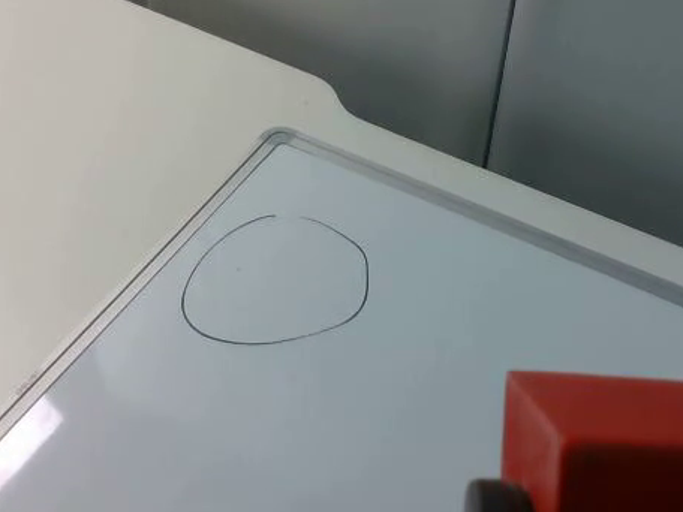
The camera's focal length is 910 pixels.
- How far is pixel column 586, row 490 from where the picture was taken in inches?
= 3.7
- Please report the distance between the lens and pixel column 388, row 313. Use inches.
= 25.1
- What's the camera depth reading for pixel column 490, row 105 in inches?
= 31.0
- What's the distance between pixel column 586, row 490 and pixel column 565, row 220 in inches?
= 25.1
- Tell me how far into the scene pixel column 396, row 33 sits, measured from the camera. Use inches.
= 31.5
